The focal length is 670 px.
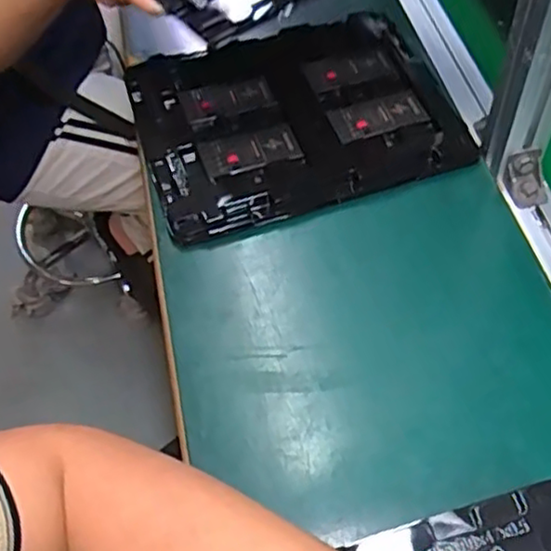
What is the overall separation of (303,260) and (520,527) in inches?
10.50

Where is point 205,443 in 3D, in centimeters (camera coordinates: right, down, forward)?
(-4.7, 11.5, 45.8)

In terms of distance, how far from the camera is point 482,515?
14.13 inches

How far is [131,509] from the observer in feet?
1.039

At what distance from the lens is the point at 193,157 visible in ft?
1.986

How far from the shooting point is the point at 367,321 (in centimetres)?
50.3

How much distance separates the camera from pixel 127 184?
95.7cm

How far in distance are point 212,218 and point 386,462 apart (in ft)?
0.781

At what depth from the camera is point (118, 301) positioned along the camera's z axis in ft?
4.370

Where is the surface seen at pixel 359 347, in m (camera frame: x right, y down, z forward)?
(0.062, 0.054, 0.490)

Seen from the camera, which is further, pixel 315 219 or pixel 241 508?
pixel 315 219

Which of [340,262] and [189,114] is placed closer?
[340,262]

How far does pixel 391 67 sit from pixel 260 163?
0.563 feet

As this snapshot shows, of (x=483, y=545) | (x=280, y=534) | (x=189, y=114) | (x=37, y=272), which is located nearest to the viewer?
(x=280, y=534)

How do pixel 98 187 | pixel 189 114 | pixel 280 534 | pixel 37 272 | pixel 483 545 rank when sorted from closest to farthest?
pixel 280 534 < pixel 483 545 < pixel 189 114 < pixel 98 187 < pixel 37 272

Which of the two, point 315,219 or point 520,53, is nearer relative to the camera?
point 520,53

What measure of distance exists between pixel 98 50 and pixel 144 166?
0.486 metres

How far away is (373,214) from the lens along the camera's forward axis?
564 millimetres

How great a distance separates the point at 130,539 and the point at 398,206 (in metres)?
0.360

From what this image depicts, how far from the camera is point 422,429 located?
1.499 feet

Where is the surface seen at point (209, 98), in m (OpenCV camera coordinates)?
(-0.061, -0.167, 0.641)

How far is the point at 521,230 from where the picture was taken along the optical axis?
0.552m

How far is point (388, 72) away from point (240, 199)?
21.1 centimetres
